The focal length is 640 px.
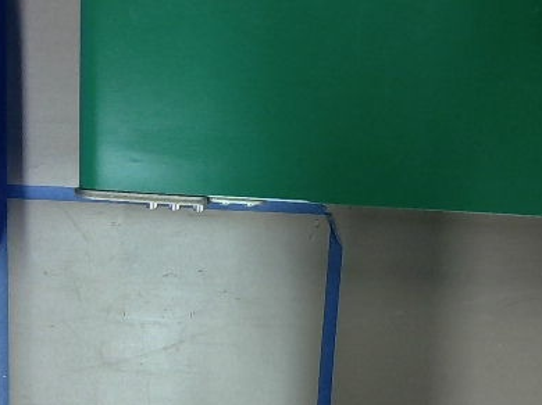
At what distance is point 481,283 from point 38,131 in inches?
12.99

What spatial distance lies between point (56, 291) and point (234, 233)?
13.5 centimetres

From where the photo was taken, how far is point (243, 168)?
0.385m

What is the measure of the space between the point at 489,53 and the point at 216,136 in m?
0.166

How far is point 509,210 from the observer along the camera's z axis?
0.383 m

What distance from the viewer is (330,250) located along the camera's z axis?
45.7 centimetres

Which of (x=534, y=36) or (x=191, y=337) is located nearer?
(x=534, y=36)

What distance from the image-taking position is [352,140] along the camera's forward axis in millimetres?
383

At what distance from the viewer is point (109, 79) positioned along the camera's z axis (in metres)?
0.381

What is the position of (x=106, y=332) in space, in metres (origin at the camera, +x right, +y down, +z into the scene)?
(-0.120, 0.095, 0.465)

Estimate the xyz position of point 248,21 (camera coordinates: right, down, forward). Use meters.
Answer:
(-0.013, -0.104, 0.378)

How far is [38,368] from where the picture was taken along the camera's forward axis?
468 millimetres

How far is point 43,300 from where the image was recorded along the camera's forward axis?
0.463m

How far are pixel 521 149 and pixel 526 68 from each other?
0.046m

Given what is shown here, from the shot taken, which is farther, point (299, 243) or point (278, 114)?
point (299, 243)

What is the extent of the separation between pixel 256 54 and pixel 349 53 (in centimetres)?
5.4

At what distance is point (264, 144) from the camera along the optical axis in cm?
38.4

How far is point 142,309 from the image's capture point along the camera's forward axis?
46.3 cm

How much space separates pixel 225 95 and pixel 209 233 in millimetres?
115

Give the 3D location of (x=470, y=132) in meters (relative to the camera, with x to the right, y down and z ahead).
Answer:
(0.117, -0.041, 0.382)

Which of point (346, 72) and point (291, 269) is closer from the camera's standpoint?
point (346, 72)
